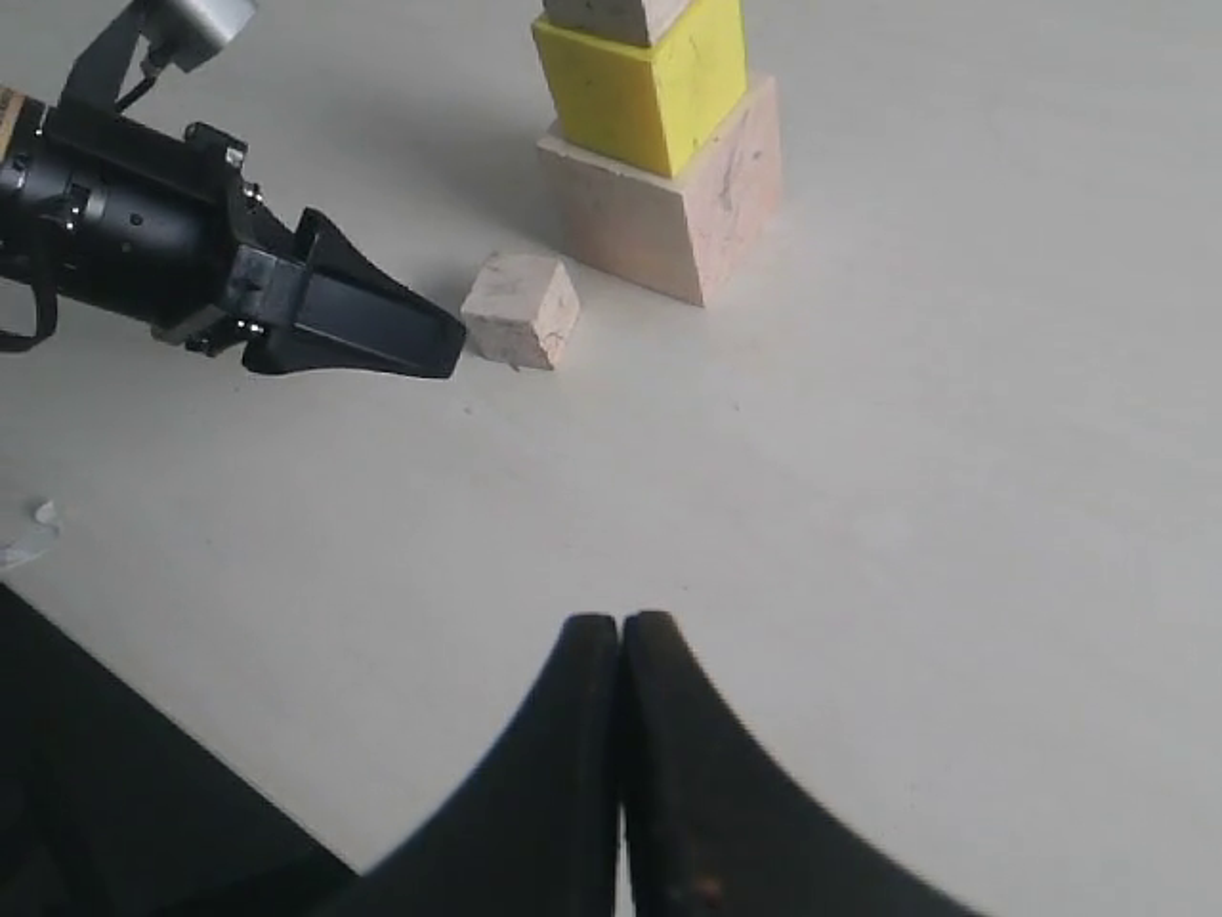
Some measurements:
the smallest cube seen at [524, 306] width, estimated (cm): 5
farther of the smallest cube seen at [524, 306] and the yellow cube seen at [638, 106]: smallest cube
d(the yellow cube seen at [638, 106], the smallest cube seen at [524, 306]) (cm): 11
